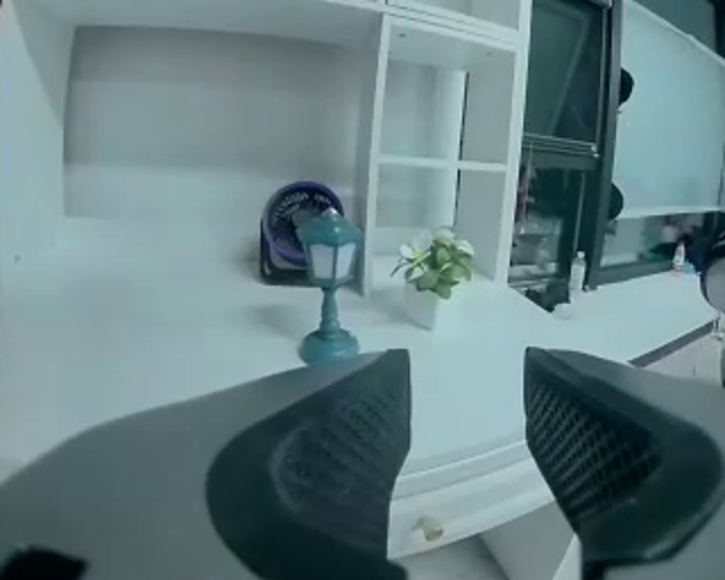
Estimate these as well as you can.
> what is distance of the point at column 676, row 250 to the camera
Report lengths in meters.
1.60 m
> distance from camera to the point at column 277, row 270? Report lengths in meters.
0.70 m
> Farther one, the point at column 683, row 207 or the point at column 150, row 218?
the point at column 683, row 207
